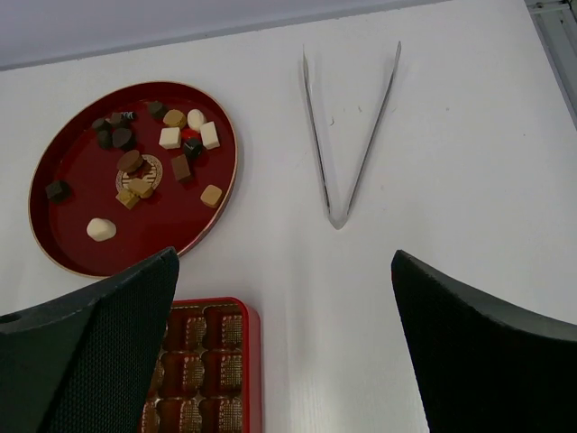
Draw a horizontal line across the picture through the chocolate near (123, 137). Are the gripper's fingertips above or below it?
below

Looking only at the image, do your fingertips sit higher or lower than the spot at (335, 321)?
higher

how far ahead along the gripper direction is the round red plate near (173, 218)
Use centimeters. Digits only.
20.8

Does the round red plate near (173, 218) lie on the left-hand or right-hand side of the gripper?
left

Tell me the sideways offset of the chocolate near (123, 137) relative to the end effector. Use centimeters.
left by 23.8

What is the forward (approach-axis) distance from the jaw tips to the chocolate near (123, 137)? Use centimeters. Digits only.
32.6

